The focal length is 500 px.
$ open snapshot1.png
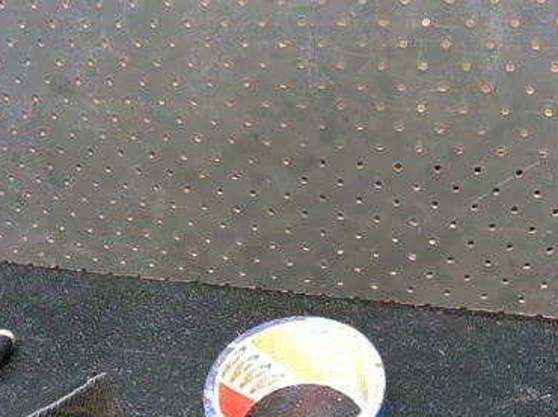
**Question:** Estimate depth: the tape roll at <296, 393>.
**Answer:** Roughly 29.7 centimetres from the viewpoint.

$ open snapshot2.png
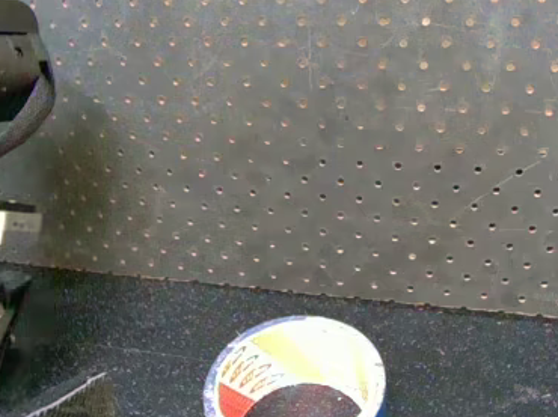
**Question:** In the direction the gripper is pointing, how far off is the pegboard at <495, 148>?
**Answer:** Around 22.8 centimetres forward.

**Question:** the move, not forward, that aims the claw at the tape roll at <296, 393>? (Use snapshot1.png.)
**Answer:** Correction is 3.0 centimetres left and 15.5 centimetres down.

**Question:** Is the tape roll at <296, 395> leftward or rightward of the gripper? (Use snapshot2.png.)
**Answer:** Left, no doubt.

